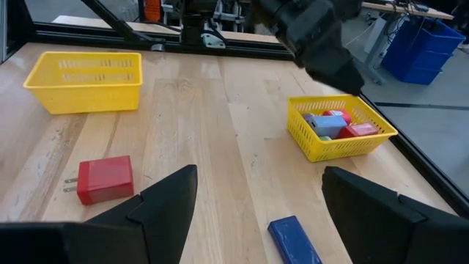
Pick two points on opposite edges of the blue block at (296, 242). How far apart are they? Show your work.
Actual size ≈ 3.5 cm
Opposite edges: (279, 251), (307, 237)
Size in pixels = √((307 - 279)² + (251 - 237)²) = 31 px
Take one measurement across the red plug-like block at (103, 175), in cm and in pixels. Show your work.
Actual size ≈ 4.8 cm
Opposite edges: (101, 159), (107, 199)
Size in pixels = √((107 - 101)² + (199 - 159)²) = 40 px
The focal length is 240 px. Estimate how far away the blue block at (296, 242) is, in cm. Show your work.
Depth = focal length · actual size / size in pixels = 240 · 3.5 / 31 = 27.1 cm
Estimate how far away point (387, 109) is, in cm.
224.7
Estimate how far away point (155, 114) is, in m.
0.401
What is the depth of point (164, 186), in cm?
8.0
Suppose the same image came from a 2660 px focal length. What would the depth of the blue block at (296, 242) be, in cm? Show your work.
Depth = focal length · actual size / size in pixels = 2660 · 3.5 / 31 = 300.3 cm
